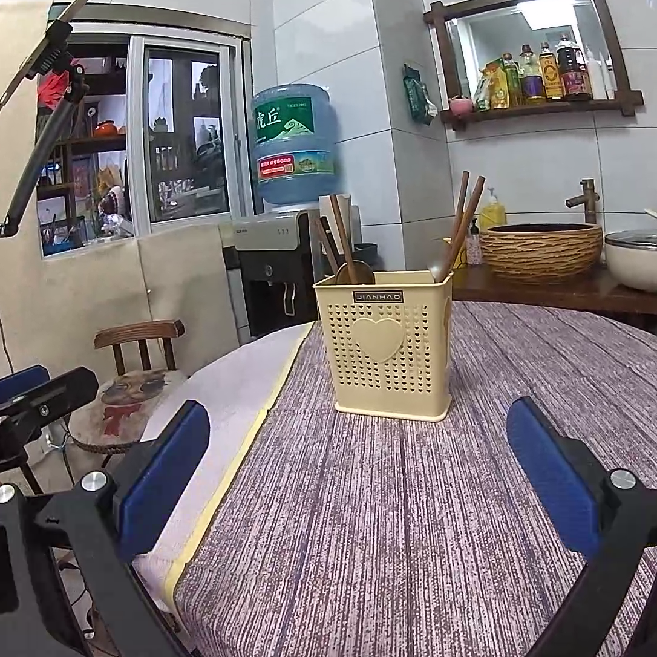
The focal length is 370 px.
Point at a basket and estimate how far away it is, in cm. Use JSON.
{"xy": [387, 331], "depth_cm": 37.1}
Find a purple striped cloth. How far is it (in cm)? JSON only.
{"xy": [367, 553], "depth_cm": 21.7}
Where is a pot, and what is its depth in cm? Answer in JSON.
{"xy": [650, 261], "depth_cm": 64.0}
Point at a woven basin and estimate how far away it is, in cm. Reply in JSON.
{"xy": [522, 252], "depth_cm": 87.5}
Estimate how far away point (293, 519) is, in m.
0.26
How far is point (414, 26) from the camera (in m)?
1.15
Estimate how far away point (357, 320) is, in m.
0.38
